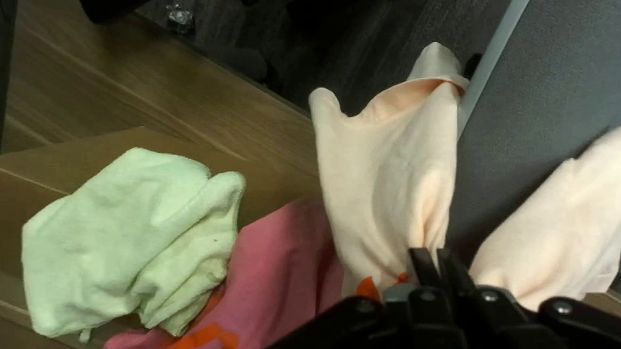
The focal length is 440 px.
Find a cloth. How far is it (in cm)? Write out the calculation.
Pixel: (127, 243)
Endpoints: (132, 149), (135, 310)
Span in pixels = sqrt((135 - 132)**2 + (310 - 149)**2) = 161 px
True span ~ 16.2 cm
Distance = focal length * true span / span in pixels = 440 * 16.2 / 161 = 44.3 cm
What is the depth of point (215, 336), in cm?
40.6
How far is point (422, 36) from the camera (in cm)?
121.2
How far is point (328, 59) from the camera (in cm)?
130.0
